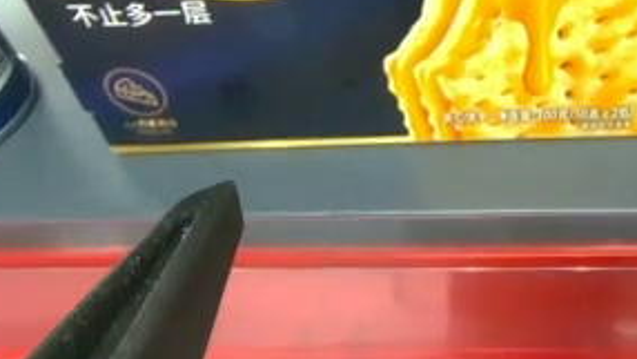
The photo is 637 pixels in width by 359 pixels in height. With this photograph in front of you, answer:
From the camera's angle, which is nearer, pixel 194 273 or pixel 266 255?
pixel 194 273

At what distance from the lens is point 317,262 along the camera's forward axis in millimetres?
203

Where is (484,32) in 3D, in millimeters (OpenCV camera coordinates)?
(42, -37, 181)

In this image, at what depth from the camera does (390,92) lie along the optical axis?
204mm

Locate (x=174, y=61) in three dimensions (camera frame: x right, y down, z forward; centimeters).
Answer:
(-3.8, -3.2, 21.5)

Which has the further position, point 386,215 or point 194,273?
point 386,215

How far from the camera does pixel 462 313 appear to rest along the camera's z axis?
0.200 metres

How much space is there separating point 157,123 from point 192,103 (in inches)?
0.63

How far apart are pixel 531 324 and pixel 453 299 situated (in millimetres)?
24

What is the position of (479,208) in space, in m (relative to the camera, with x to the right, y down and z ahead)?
(0.044, 0.008, 0.194)

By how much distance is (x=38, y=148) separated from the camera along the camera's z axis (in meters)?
0.248

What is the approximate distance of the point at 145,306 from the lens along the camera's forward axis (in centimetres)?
9.9

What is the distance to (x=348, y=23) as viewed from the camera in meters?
0.190

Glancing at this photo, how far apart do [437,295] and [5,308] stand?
13.0 centimetres

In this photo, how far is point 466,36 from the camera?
18.3 centimetres

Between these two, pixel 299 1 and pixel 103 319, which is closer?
pixel 103 319

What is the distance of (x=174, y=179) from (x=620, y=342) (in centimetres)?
14.0

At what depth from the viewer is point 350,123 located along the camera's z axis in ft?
0.708

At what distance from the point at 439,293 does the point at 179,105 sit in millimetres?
94

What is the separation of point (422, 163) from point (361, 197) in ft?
0.067

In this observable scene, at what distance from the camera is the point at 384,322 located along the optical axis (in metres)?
0.208
